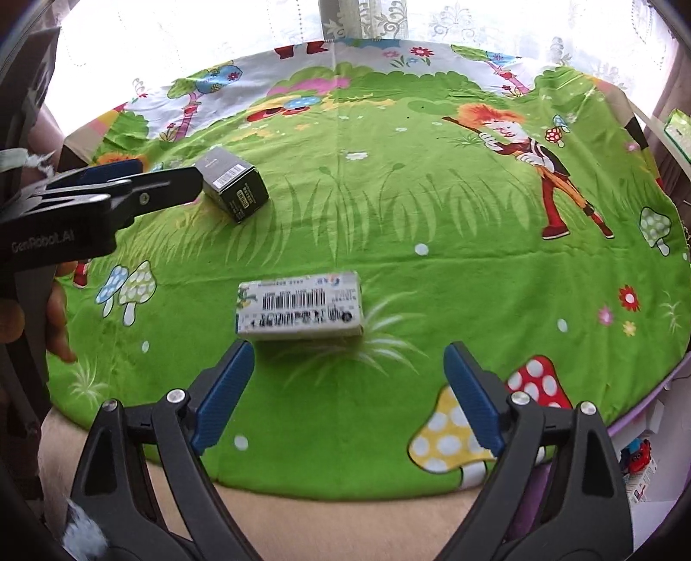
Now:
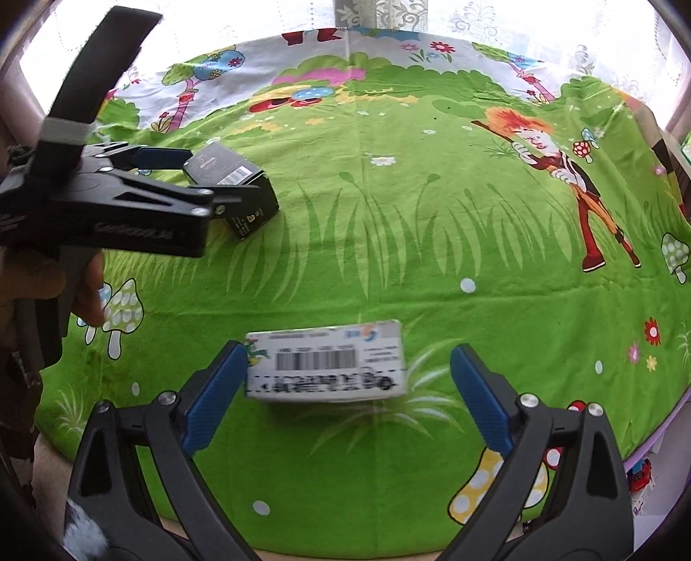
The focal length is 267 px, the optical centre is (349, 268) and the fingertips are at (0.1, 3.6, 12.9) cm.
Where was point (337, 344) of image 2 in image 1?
[310, 288]
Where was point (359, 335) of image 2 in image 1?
[327, 281]
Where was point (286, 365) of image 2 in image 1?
[270, 305]
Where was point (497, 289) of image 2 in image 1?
[449, 252]
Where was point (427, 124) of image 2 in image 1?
[400, 122]
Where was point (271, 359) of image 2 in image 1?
[259, 301]
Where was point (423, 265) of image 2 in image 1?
[383, 234]
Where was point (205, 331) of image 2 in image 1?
[207, 293]
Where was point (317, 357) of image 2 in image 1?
[295, 298]
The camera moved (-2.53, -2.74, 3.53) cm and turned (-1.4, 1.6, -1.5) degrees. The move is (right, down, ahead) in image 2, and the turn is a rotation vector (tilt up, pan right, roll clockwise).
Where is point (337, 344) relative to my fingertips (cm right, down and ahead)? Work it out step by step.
In image 1: (310, 288)
Lens distortion: small
Corrected for the turn = (310, 288) rotated by (1.4, -1.6, 1.5) degrees = (302, 280)
Parallax in y = 280 − 344 = -64 px
Pixels from centre = 280 − 268 = 12 px
Depth = (focal length × move down − pixels from centre × move ahead) ÷ parallax = (267 × (-2.74) − 12 × 3.53) ÷ (-64) = (-731.58 − 42.36) ÷ (-64) = -773.94 ÷ (-64) = 12.1 cm
Right of the camera ≈ -0.6 cm
Down from the camera ≈ 3.6 cm
From the fingertips = (right, down, depth) − fingertips = (-0.6, 3.6, 12.1) − (0.1, 3.6, 12.9) = (-0.7, 0.0, -0.8) cm
Is that point where the fingertips would close? yes
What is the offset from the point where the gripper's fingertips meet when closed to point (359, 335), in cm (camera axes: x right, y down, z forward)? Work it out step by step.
In image 1: (327, 281)
Lens distortion: small
Corrected for the turn = (327, 281) rotated by (1.4, -1.6, 1.5) degrees = (319, 274)
Parallax in y = 274 − 335 = -61 px
Pixels from centre = 274 − 268 = 6 px
Depth = (focal length × move down − pixels from centre × move ahead) ÷ parallax = (267 × (-2.74) − 6 × 3.53) ÷ (-61) = (-731.58 − 21.18) ÷ (-61) = -752.76 ÷ (-61) = 12.3 cm
Right of the camera = (x − centre x) × depth ÷ focal length = (359 − 349) × 12.3 ÷ 267 = 0.5 cm
Down from the camera = (y − centre y) × depth ÷ focal length = (335 − 268) × 12.3 ÷ 267 = 3.1 cm
From the fingertips = (right, down, depth) − fingertips = (0.5, 3.1, 12.3) − (0.1, 3.6, 12.9) = (0.4, -0.5, -0.6) cm
Is that point where the fingertips would close? yes
